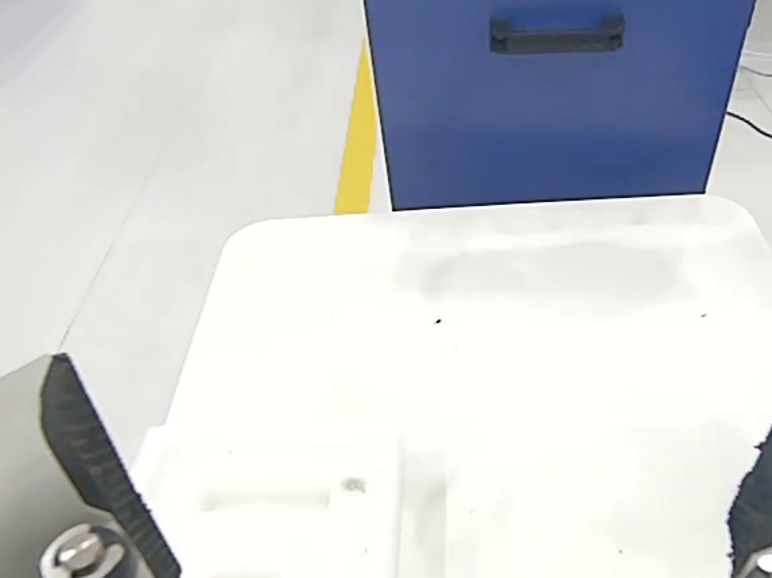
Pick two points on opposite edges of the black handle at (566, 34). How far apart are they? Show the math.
True size ≈ 14.1 cm
Edge pixels: (489, 37), (624, 33)
Size in the image = sqrt((624 - 489)^2 + (37 - 33)^2) = 135 px
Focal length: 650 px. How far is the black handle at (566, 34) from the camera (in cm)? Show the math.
Distance from the camera = focal length * true size / size in the image = 650 * 14.1 / 135 = 67.9 cm
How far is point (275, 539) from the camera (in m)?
0.449
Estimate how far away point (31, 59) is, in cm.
264.5
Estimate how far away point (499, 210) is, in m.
0.751
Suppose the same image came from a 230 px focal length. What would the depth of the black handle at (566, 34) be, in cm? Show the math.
Distance from the camera = focal length * true size / size in the image = 230 * 14.1 / 135 = 24.0 cm
